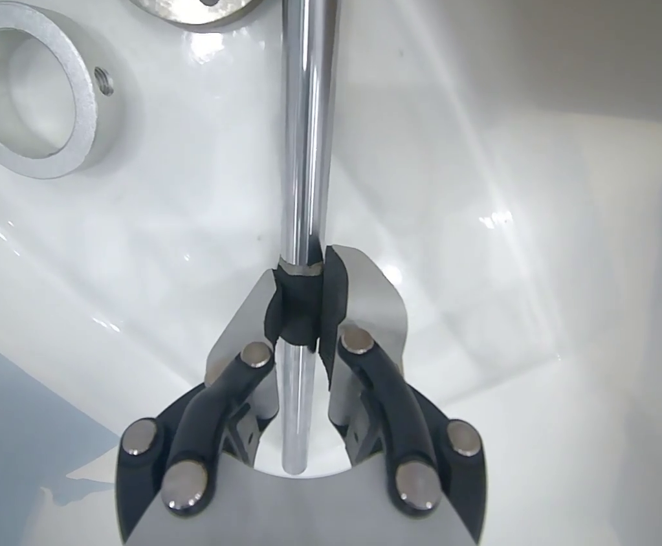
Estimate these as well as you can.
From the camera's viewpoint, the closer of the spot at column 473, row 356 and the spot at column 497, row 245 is the spot at column 497, row 245.
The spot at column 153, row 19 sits 8.6 centimeters from the camera.
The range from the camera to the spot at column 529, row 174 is 11.5 centimeters.
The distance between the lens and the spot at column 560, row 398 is 18.4 centimeters.
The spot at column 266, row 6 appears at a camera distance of 8.6 centimeters.
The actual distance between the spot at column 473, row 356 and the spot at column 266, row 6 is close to 17.8 centimeters.
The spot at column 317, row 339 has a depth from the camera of 12.7 centimeters.
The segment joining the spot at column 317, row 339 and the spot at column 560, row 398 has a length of 15.7 centimeters.
